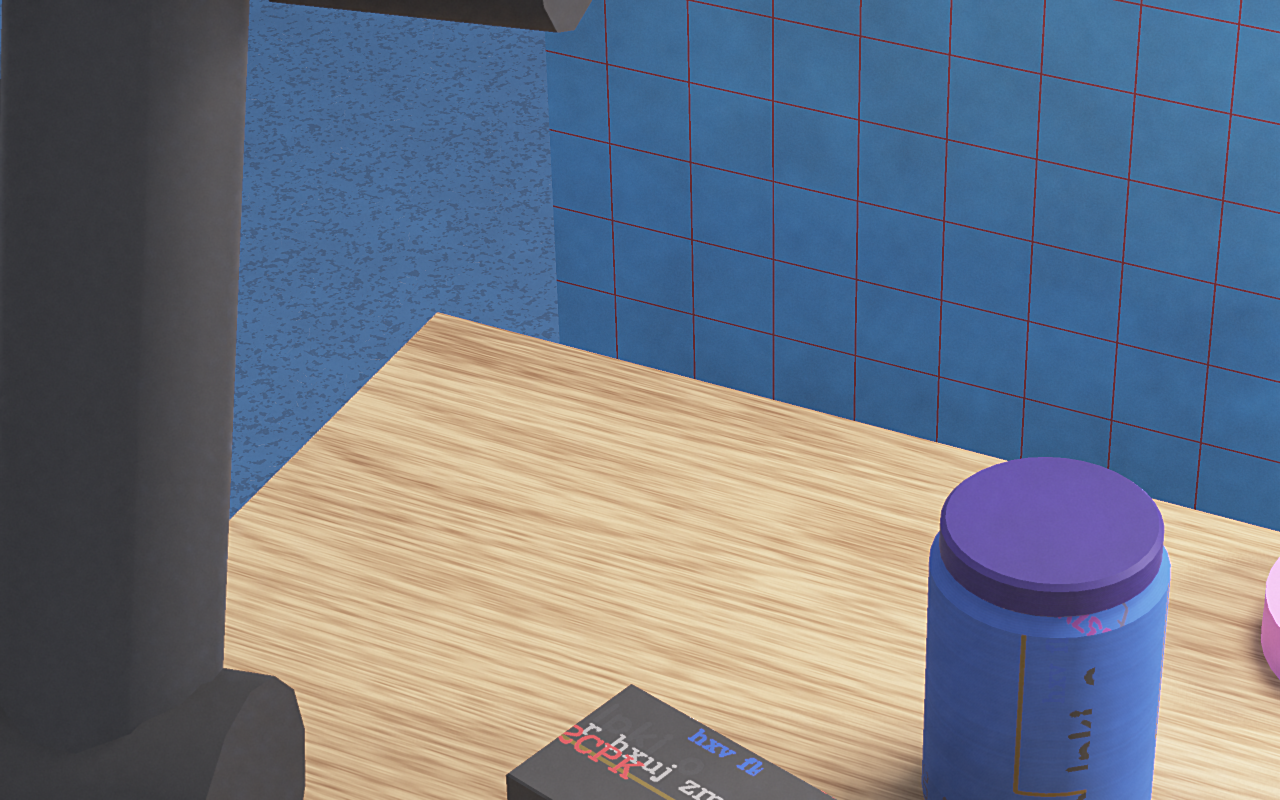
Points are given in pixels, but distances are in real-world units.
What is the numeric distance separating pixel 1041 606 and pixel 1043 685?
1.32 inches

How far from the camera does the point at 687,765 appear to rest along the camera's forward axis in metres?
1.150

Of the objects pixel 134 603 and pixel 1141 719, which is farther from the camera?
pixel 1141 719

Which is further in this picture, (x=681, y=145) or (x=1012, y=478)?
(x=681, y=145)

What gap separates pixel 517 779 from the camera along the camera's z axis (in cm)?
114.6

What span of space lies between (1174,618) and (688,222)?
0.394 m

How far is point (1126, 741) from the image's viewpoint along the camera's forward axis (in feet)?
3.859

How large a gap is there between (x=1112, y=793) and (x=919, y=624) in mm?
161

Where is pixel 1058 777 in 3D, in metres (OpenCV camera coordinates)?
(0.154, 0.139, 1.174)

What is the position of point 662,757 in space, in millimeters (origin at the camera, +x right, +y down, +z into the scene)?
(8, 129, 1154)

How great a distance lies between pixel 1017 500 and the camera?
1.171 m

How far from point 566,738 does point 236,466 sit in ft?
5.329

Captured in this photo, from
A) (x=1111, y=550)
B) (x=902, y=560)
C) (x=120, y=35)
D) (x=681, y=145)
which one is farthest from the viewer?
(x=681, y=145)

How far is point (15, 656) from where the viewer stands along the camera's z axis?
0.981 metres

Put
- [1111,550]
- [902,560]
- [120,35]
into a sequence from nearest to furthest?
[120,35], [1111,550], [902,560]

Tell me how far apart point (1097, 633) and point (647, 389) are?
1.257ft

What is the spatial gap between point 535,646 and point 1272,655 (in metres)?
0.301

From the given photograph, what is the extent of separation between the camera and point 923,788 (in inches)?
48.41

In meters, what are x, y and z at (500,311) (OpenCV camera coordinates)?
(-0.129, -0.082, 2.946)

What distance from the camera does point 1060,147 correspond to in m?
1.489

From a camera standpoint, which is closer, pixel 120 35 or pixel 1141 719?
pixel 120 35

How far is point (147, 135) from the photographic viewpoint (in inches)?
36.73

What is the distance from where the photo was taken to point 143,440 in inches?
37.67
